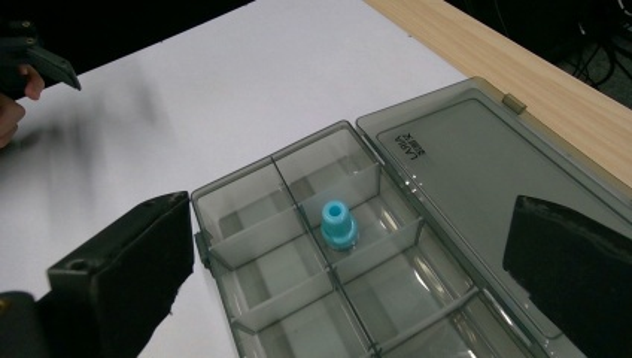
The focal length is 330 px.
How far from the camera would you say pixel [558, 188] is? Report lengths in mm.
Maybe 230 mm.

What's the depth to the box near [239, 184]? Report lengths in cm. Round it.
I'd say 24 cm.

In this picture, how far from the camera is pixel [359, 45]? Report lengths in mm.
Looks like 365 mm.

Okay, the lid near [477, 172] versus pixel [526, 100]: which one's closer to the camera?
The lid near [477, 172], it seems.

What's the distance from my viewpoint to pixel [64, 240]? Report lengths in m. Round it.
Looks like 0.28 m.

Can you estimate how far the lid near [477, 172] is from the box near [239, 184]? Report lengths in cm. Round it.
Straight line: 18 cm.

